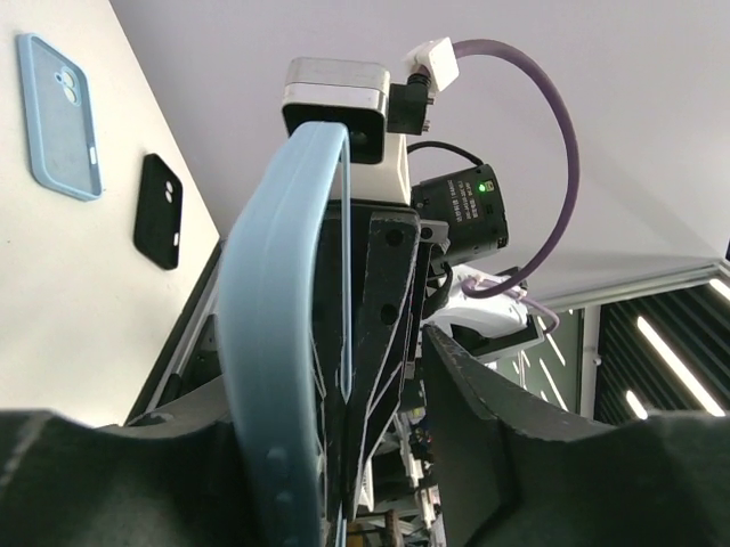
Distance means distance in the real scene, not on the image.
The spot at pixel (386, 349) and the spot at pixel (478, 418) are 115 mm apart.
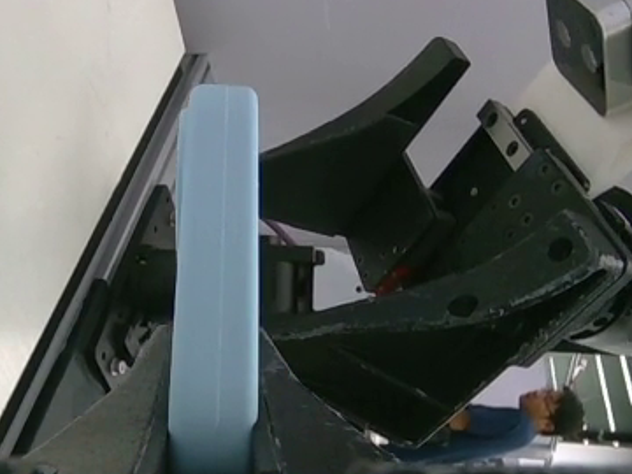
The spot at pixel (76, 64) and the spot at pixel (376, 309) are 334 mm apart.
